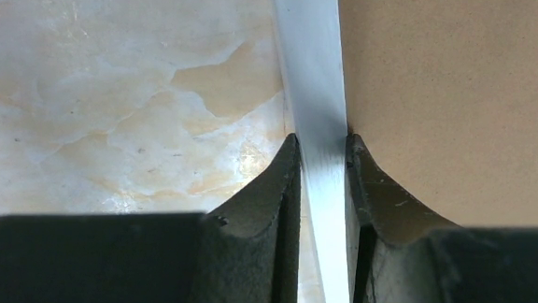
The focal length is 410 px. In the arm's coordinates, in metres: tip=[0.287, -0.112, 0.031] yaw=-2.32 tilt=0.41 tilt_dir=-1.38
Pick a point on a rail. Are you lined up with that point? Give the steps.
Rail: pixel (305, 8)
Where the gripper would land: (321, 136)
Error right in the image: about -0.004 m
Error up in the image: about 0.048 m
Image right, in the arm's axes = (cos(yaw), sin(yaw)) = (cos(-2.32), sin(-2.32)) = (-0.681, -0.732)
Image up, in the arm's axes = (-sin(yaw), cos(yaw)) = (0.732, -0.681)
Move = error right * image right + error up * image up = -0.004 * (-0.681, -0.732) + 0.048 * (0.732, -0.681) = (0.038, -0.030) m
Goal = tip + move = (0.287, -0.112) + (0.038, -0.030) = (0.325, -0.142) m
Length of the move = sqrt(0.038^2 + (-0.030)^2) = 0.048 m
Lined up (within 0.02 m)? 0.048 >= 0.02, so no
